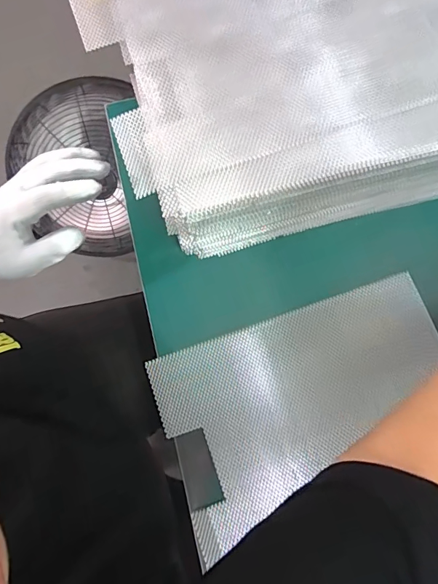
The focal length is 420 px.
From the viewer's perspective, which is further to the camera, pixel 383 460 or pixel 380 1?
pixel 380 1

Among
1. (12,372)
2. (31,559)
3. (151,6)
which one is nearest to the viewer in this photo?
(31,559)

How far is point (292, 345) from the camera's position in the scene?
1.683 feet

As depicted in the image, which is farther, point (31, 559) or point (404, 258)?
point (404, 258)

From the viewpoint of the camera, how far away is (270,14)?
39.9 centimetres

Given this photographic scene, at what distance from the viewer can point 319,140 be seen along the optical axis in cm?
38.8

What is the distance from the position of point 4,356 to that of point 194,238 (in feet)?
0.770

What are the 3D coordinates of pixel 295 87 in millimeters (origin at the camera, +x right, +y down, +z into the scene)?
(73, -205, 396)

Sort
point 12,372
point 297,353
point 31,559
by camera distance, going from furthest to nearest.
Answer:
1. point 297,353
2. point 12,372
3. point 31,559

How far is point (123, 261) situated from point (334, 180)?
93.3 centimetres

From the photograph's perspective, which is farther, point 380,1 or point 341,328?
point 341,328

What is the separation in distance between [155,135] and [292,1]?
0.204m

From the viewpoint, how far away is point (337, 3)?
1.333 feet

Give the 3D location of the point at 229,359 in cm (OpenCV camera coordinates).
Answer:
(0.9, 7.2, 50.5)

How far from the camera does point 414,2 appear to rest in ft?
1.341

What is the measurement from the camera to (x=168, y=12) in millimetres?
389

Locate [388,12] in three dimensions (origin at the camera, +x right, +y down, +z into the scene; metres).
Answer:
(0.171, -0.288, 0.408)

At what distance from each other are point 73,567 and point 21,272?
21.9 centimetres

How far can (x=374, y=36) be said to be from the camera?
40.3 cm

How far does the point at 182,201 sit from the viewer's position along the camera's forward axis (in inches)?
14.60

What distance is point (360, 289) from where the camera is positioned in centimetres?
52.4

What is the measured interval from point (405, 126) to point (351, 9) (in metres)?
0.139

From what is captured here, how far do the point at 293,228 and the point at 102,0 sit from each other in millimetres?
327
